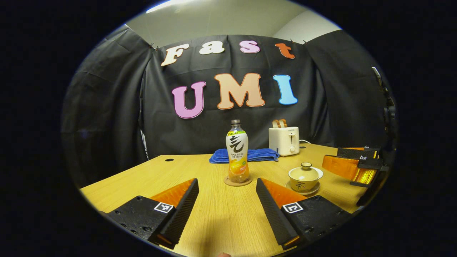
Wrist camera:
Query: Sliding the camera sideways to get the teacup out of the shot quickest, which way should it move, left or right? Return JSON.
Result: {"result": "left"}
Query: A hand reaching in from which edge of the photo is more likely to knock the teacup, right or left? Return JSON.
Result: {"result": "right"}
